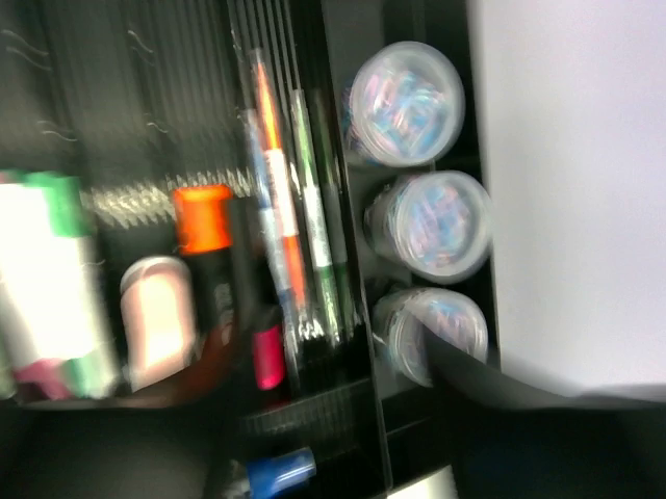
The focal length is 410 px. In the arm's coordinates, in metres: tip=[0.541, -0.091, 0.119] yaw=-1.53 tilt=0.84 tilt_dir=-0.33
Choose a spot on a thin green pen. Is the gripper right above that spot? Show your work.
Thin green pen: at (325, 276)
Going straight down, the gripper lands at: (281, 272)
Offset right in the picture ≈ 0.029 m
Offset up in the picture ≈ -0.005 m
Picture right, in the arm's axes = (cos(yaw), sin(yaw)) = (cos(-1.53), sin(-1.53)) = (0.041, -0.999)
Picture up, in the arm's axes = (-sin(yaw), cos(yaw)) = (0.999, 0.041)
Move = offset right × picture right + offset up × picture up = 0.029 × (0.041, -0.999) + (-0.005) × (0.999, 0.041) = (-0.004, -0.029) m
New position = tip + move = (0.541, -0.091) + (-0.004, -0.029) = (0.537, -0.120) m
Distance to move = √((-0.004)² + (-0.029)²) = 0.029 m
Lined up (within 0.02 m)? 0.029 ≥ 0.02, so no
